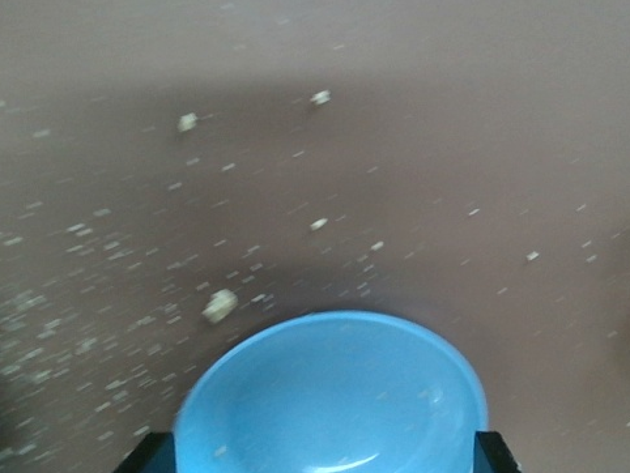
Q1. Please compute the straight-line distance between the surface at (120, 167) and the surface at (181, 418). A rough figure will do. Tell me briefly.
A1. 0.14 m or so.

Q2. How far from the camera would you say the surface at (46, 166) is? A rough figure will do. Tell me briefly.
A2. Its depth is about 0.27 m.

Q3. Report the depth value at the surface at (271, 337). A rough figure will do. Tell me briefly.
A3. It's 0.29 m away.

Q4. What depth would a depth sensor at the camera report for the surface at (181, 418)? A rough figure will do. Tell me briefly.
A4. It's roughly 0.29 m from the lens.

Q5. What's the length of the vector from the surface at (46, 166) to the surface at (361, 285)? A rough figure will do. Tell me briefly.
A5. The distance is about 0.18 m.

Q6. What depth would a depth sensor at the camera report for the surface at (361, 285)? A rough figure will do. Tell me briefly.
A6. About 0.30 m from the camera.

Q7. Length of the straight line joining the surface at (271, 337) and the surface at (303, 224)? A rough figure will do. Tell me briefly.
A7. They're about 0.07 m apart.

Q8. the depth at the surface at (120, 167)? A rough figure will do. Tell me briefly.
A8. 0.27 m or so.

